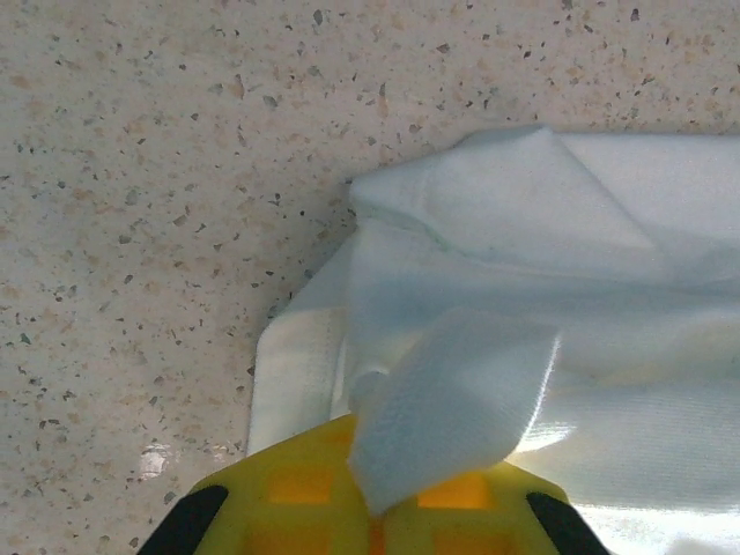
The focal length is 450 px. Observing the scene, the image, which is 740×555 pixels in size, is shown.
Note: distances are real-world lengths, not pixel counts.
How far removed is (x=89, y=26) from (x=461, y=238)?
114 mm

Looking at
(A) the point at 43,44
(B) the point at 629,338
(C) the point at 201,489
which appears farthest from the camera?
(B) the point at 629,338

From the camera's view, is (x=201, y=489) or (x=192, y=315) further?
(x=192, y=315)

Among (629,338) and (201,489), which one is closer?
(201,489)

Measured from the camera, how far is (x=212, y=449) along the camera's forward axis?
0.457ft

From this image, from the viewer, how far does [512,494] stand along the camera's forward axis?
6.1cm

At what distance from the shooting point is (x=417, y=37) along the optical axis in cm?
12.6

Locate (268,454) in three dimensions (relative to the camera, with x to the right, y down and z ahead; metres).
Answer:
(-0.016, 0.029, 0.073)

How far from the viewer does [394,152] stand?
13.1 centimetres

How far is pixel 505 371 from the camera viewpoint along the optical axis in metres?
0.082

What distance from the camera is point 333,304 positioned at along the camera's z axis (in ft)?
0.423

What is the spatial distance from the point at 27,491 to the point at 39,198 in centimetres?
8.8

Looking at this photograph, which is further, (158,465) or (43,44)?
(158,465)

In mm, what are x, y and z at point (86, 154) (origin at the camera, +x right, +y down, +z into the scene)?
(-76, -33, 120)

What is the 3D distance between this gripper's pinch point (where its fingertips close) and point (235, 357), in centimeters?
6.0

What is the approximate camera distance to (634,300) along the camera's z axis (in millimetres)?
139

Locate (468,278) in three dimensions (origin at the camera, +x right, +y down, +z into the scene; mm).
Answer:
(29, 0, 132)

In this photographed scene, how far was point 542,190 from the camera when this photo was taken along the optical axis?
134mm

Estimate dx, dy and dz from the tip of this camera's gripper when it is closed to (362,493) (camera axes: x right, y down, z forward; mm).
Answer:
(-2, -4, -31)

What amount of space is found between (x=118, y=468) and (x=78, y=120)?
102mm

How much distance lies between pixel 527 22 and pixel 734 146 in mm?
78

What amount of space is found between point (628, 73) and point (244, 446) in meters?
0.166

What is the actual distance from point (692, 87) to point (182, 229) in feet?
0.530

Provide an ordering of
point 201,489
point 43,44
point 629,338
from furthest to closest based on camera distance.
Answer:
point 629,338 > point 43,44 > point 201,489

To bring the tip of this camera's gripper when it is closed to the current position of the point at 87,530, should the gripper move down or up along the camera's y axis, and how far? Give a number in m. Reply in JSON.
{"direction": "down", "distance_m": 0.044}

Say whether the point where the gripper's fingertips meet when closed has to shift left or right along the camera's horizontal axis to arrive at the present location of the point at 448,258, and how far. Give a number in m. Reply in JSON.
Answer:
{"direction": "right", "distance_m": 0.022}

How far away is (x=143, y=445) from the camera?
13.6cm
